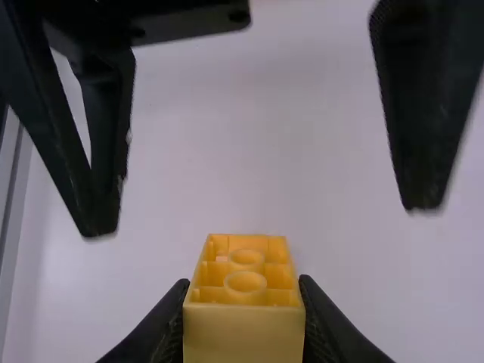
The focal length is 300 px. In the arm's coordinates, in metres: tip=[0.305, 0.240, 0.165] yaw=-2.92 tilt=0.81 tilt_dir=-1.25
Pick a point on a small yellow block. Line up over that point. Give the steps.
Small yellow block: at (244, 332)
Where the gripper would land: (245, 293)
Gap right in the image ≈ 0.002 m
Gap up in the image ≈ -0.010 m
Image right, in the arm's axes = (cos(yaw), sin(yaw)) = (cos(-2.92), sin(-2.92)) = (-0.976, -0.220)
Image up, in the arm's axes = (-sin(yaw), cos(yaw)) = (0.220, -0.976)
Move = gap right × image right + gap up × image up = 0.002 × (-0.976, -0.220) + (-0.010) × (0.220, -0.976) = (-0.004, 0.009) m
New position = tip + move = (0.305, 0.240) + (-0.004, 0.009) = (0.301, 0.249) m
Length of the move = √((-0.004)² + 0.009²) = 0.010 m
Lined up to begin with (within 0.02 m)? 0.010 < 0.02, so yes
